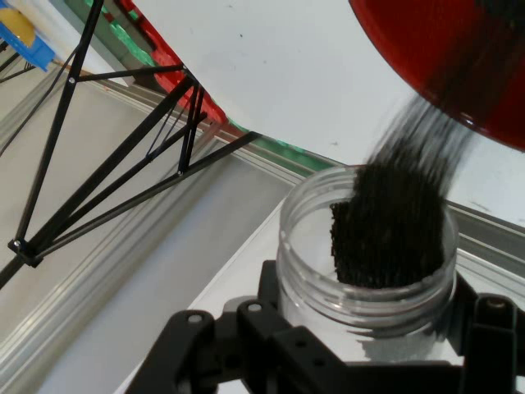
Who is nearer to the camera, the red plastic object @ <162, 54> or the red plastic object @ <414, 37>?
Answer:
The red plastic object @ <414, 37>
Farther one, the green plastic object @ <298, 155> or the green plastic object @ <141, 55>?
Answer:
The green plastic object @ <141, 55>
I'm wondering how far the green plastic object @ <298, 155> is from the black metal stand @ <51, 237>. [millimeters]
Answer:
Roughly 454 mm
